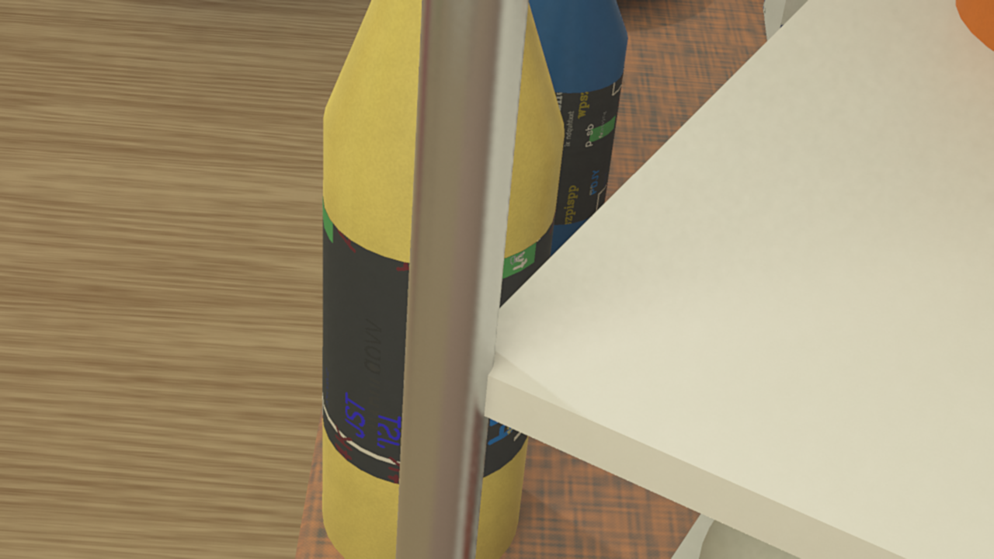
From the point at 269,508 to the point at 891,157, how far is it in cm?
113.6

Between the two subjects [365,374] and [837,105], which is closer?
[837,105]

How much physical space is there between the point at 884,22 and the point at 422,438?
6.46 inches

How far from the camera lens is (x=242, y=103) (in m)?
1.94

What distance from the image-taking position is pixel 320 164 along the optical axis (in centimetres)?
183.0

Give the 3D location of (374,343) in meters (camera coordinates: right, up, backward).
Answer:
(-0.031, -0.016, -0.365)

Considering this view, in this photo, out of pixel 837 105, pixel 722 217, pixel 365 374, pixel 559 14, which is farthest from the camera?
pixel 559 14

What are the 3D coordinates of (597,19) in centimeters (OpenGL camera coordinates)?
(3.5, 9.1, -50.1)

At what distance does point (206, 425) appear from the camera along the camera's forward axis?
1429mm

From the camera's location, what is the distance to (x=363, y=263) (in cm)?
35.3

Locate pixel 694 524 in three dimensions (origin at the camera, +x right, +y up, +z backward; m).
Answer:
(0.060, -0.074, -0.431)

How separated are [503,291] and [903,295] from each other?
0.14 metres

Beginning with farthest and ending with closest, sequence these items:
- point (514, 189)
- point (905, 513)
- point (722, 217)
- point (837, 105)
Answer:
point (514, 189)
point (837, 105)
point (722, 217)
point (905, 513)

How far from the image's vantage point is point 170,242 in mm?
1671

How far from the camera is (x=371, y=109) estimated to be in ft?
1.09

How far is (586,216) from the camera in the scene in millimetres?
546

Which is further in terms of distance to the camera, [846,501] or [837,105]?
[837,105]

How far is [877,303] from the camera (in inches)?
9.21

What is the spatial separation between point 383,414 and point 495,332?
0.568 feet

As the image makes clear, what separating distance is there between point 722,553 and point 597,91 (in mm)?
202

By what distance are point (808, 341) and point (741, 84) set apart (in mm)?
83

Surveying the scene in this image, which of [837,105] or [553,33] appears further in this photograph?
[553,33]

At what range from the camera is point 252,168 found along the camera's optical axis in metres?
1.81
